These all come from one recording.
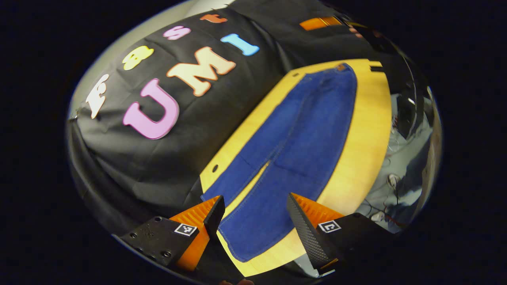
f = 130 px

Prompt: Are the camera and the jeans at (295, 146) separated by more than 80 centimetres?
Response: no

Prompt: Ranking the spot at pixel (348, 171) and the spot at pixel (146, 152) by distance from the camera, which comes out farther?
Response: Probably the spot at pixel (146, 152).

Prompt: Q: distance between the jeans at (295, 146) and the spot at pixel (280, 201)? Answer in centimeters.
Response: Estimated: 18.1 centimetres.

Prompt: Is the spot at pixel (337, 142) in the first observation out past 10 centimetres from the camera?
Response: yes

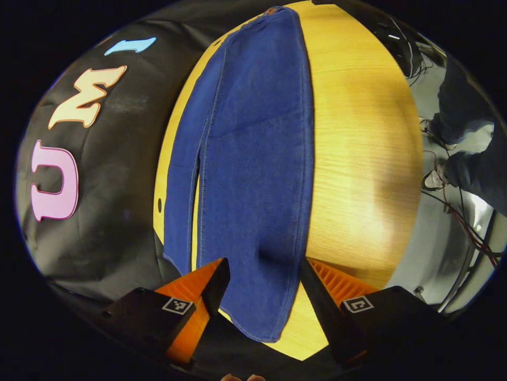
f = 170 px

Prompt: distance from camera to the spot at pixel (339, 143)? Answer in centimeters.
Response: The spot at pixel (339, 143) sits about 11.5 centimetres away.

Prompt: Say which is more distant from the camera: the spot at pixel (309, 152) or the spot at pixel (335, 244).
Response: I think the spot at pixel (309, 152).

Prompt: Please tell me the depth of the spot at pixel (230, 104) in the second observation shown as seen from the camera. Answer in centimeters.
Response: Depth: 23.1 centimetres.

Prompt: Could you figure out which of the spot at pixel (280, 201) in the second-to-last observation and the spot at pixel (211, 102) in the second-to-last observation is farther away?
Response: Probably the spot at pixel (211, 102) in the second-to-last observation.

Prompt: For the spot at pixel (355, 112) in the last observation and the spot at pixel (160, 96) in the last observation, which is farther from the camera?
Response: Looks like the spot at pixel (160, 96) in the last observation.

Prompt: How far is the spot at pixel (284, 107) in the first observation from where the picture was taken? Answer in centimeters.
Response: It's about 56.4 centimetres away.

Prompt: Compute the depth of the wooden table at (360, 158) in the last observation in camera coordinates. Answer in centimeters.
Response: I'd estimate 10.3 centimetres.

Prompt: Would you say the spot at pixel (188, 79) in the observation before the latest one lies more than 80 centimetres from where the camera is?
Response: no

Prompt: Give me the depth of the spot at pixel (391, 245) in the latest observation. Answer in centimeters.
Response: It's roughly 8.1 centimetres from the lens.

